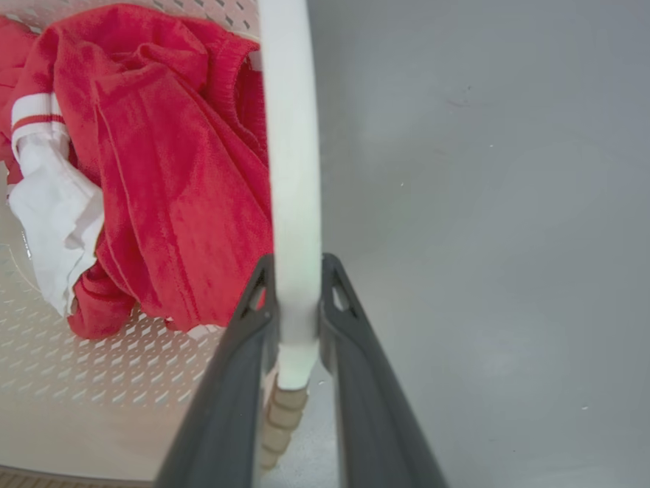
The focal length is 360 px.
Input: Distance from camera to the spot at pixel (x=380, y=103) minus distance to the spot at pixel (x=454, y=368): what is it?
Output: roughly -5.4 cm
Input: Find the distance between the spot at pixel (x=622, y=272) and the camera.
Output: roughly 26.2 cm
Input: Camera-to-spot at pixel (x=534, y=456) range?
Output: roughly 30.6 cm
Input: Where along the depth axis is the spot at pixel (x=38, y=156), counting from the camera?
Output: roughly 18.5 cm
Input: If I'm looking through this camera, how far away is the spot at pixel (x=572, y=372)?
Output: roughly 28.7 cm
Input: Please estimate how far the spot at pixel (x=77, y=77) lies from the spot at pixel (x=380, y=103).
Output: roughly 17.9 cm
